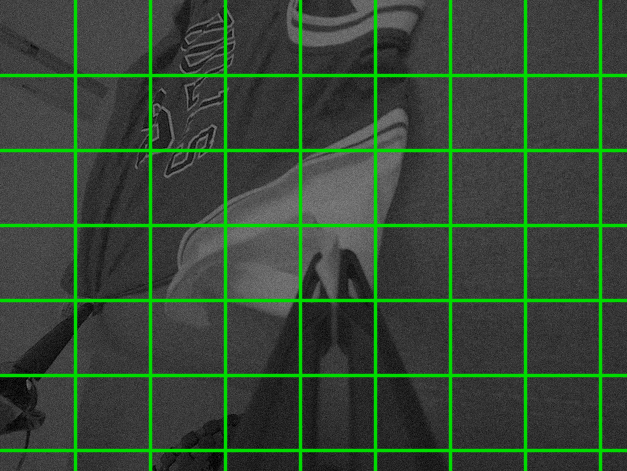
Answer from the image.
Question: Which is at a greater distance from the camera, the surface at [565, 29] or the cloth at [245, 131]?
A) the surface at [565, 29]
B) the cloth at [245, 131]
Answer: B

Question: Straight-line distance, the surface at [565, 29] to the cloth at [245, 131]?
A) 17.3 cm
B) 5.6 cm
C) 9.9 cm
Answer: A

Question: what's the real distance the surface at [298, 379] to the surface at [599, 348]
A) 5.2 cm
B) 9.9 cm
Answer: B

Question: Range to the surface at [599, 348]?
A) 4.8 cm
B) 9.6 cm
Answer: B

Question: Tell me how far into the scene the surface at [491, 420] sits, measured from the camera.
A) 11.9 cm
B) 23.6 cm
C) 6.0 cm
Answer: A

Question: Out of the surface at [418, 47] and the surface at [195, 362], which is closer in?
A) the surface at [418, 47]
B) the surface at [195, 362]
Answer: A

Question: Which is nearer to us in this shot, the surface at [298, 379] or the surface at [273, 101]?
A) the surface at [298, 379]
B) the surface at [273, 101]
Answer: A

